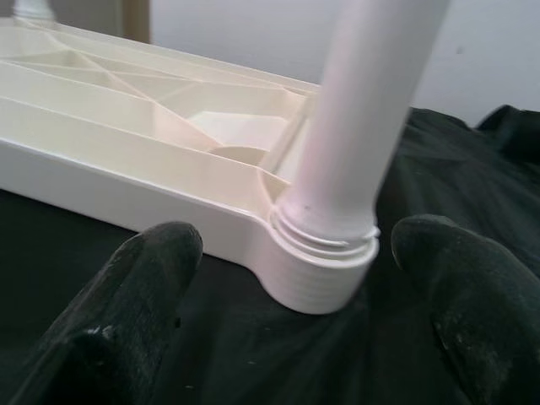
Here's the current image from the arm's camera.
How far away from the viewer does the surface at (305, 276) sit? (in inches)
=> Roughly 5.1 inches
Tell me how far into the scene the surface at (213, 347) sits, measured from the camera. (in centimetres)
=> Roughly 12.3 centimetres
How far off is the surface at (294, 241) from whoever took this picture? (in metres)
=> Roughly 0.129 metres
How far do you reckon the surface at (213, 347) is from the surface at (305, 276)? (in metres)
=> Roughly 0.042 metres
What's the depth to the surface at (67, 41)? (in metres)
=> Roughly 0.352 metres
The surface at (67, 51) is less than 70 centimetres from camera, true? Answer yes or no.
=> Yes
